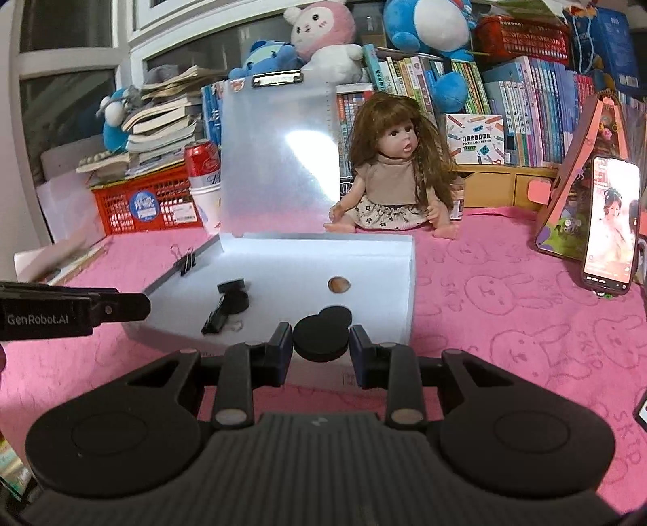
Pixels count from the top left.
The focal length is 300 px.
quick q: point column 371, row 21 farther from cam than point column 496, row 168?
Answer:
yep
camera to point column 531, row 360 distance pls
Answer:
204 mm
Tell me the distance from the viewpoint to point column 273, row 116.
Answer:
519 mm
Judge whether point column 283, row 131 lies more than 350 mm away from the camera.
Answer:
yep
distance camera point column 115, row 192
Answer:
637 mm
